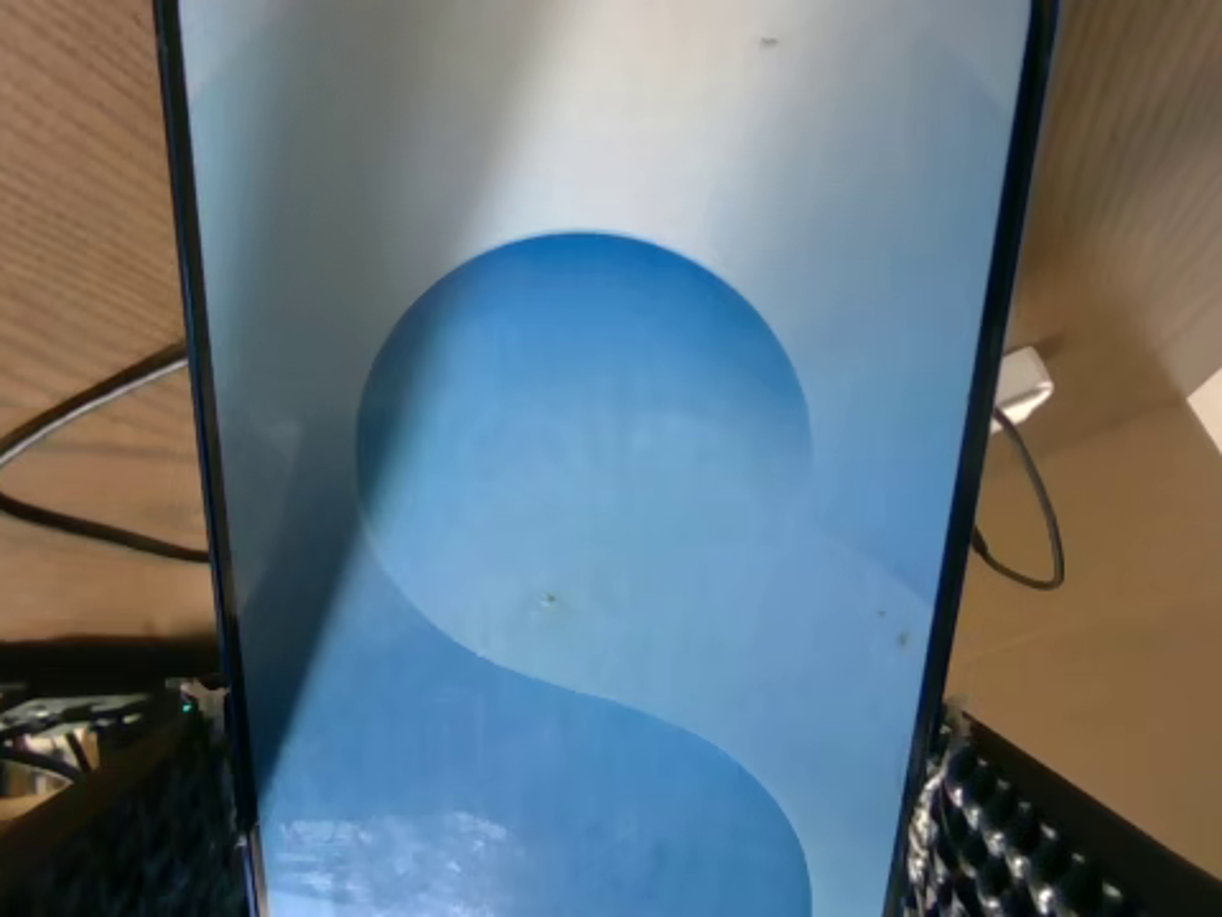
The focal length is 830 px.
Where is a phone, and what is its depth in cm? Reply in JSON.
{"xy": [602, 238], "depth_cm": 7.1}
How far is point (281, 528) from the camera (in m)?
0.079
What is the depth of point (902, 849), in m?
0.088
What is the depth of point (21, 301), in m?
0.191
